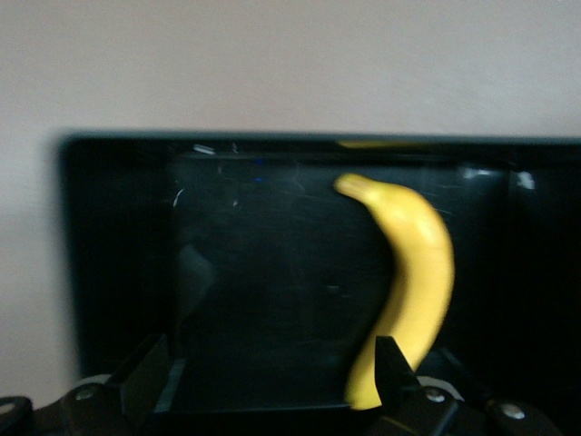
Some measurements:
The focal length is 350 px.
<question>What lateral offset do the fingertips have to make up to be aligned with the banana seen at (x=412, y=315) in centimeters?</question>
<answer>9.9cm right</answer>
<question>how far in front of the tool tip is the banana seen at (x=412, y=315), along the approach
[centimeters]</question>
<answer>About 9.5cm</answer>
